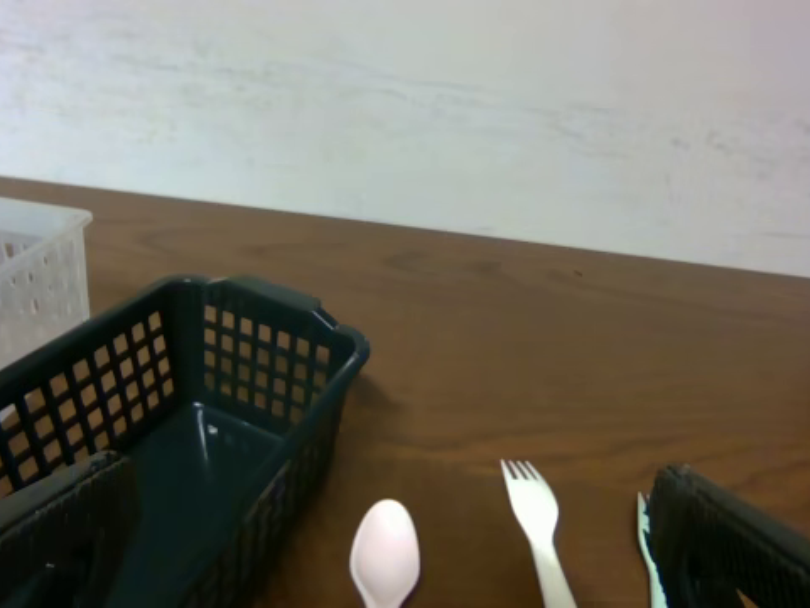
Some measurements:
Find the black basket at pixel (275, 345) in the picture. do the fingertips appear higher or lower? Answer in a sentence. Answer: In the picture, the fingertips appear lower than the black basket at pixel (275, 345).
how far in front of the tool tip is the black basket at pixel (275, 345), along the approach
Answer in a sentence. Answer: To be level with the black basket at pixel (275, 345), the gripper must still advance 19.3 centimetres.
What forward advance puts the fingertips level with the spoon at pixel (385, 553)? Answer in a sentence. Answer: In the gripper's forward direction, the gap from the tips to the spoon at pixel (385, 553) measures 11.7 centimetres.
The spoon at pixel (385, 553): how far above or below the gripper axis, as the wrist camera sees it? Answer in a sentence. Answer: The tool-frame vertical offset from the gripper line to the spoon at pixel (385, 553) comes out to 14.8 centimetres down.
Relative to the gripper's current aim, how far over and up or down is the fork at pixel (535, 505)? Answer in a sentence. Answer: In the wrist camera view, aligning the jaws with the fork at pixel (535, 505) takes a move of 8.0 centimetres right and 15.6 centimetres down.
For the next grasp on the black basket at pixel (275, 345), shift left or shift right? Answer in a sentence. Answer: The side of the gripper that the black basket at pixel (275, 345) is on is the left.
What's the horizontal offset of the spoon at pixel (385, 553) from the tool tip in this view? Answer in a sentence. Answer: The lateral shift required before the jaws line up with the spoon at pixel (385, 553) is 0.2 centimetres left.
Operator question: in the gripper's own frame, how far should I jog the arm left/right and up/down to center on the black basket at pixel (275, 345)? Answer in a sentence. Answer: The sideways and vertical offset from the gripper's axis to the black basket at pixel (275, 345) is 6.3 centimetres left and 7.6 centimetres down.
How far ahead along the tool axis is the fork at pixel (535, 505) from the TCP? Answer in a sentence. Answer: Moving straight along its axis, the tool tip reaches the level of the fork at pixel (535, 505) after 15.6 centimetres.
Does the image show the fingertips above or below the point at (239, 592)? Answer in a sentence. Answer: In the image, the fingertips are above the point at (239, 592).
